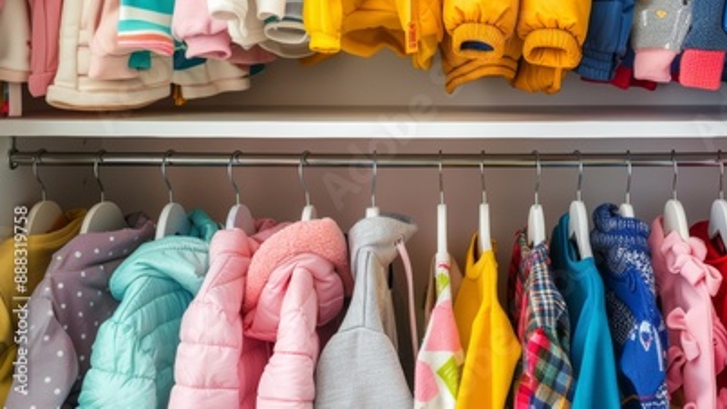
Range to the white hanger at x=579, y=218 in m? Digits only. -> 1.4
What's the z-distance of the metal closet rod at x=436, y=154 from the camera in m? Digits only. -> 1.5
